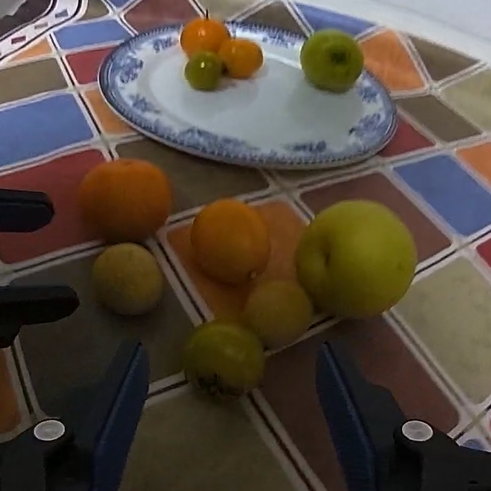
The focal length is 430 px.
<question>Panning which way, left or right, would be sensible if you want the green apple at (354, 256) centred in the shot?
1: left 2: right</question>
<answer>2: right</answer>
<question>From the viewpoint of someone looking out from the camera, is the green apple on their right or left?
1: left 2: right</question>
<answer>2: right</answer>
